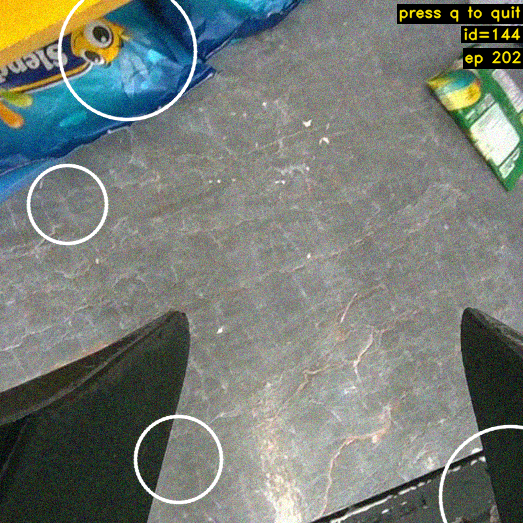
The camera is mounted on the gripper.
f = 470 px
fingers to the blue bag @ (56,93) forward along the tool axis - 9.0 inches
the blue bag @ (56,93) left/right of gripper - Left
